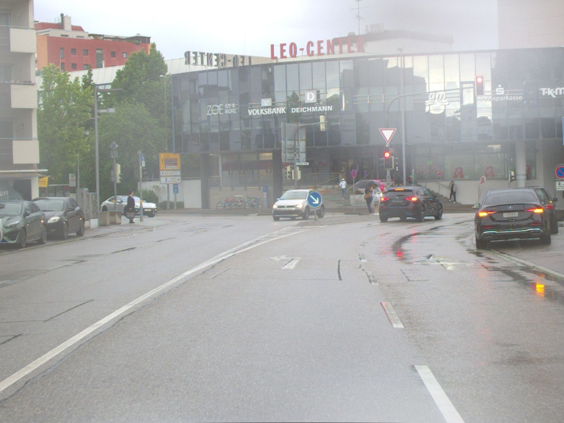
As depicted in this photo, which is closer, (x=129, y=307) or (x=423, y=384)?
(x=423, y=384)

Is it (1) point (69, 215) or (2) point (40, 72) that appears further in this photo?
(2) point (40, 72)

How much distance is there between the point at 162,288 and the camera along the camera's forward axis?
60.1ft

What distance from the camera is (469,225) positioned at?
26996mm

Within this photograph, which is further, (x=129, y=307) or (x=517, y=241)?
(x=517, y=241)

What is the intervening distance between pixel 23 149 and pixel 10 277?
125 feet

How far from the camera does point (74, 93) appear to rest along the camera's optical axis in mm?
72284

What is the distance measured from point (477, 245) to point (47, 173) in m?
36.8

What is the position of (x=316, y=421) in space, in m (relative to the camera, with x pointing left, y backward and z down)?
(-0.23, -7.93, 1.37)

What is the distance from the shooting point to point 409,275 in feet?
72.1

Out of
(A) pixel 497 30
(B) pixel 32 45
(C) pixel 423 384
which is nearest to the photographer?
(C) pixel 423 384

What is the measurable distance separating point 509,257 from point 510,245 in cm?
38

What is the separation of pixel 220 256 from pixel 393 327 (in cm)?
1408

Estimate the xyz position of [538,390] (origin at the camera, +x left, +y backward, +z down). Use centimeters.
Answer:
(-197, -927, 137)

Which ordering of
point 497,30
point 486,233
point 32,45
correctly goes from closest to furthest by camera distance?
1. point 497,30
2. point 486,233
3. point 32,45

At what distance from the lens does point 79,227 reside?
42.6m

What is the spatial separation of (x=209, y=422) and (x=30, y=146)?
54.0 metres

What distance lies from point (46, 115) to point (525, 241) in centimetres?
3901

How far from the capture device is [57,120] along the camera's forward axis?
70.6 m

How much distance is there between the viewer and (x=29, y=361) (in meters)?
10.6

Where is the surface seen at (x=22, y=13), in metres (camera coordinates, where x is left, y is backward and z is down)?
(13.35, -62.18, -10.08)

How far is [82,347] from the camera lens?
11.6 meters

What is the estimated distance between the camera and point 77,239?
41035 millimetres
